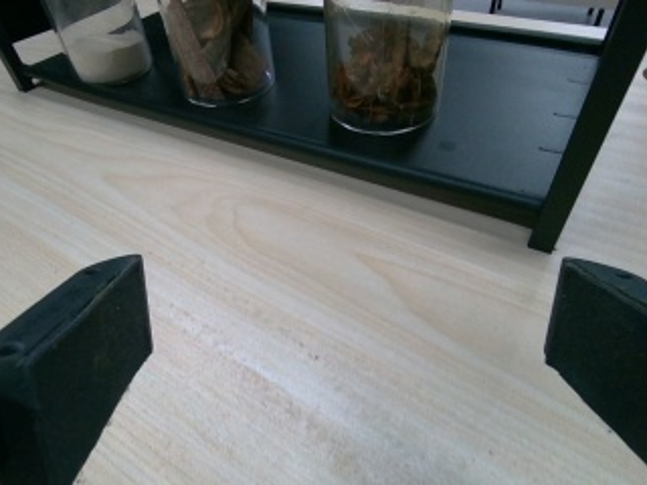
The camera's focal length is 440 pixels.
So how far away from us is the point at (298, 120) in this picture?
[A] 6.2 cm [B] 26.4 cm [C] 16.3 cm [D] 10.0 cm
B
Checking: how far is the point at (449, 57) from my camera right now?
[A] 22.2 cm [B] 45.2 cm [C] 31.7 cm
C
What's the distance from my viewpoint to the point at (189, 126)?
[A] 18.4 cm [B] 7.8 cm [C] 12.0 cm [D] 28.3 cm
D
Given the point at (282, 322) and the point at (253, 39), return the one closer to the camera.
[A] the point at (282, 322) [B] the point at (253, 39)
A
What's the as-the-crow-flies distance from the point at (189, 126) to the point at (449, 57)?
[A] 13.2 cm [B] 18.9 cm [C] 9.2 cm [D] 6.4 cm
B
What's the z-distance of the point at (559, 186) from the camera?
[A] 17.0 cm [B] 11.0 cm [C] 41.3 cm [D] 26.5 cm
A
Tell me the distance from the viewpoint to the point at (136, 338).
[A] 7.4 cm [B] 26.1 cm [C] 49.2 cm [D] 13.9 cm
A
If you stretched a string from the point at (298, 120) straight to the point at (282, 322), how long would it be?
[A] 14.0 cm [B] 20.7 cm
A
